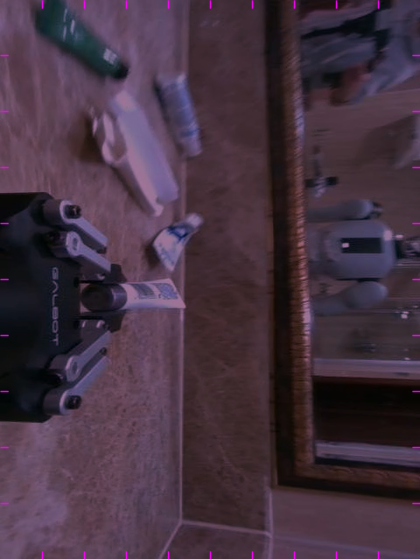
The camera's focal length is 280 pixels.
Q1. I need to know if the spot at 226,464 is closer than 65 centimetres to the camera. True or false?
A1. true

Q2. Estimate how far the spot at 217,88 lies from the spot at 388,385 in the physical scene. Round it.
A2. The distance from the spot at 388,385 to the spot at 217,88 is 128 centimetres.

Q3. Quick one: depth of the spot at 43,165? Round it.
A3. The depth of the spot at 43,165 is 26 centimetres.

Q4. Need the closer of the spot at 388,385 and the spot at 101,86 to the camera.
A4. Between the spot at 101,86 and the spot at 388,385, the nearer to the camera turns out to be the spot at 101,86.

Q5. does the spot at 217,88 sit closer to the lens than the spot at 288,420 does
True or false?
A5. false

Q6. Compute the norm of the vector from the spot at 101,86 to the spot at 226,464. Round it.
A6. The distance separating the spot at 101,86 and the spot at 226,464 is roughly 60 centimetres.

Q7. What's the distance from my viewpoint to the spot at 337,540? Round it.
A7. Seen from the camera, the spot at 337,540 lies at a depth of 48 centimetres.

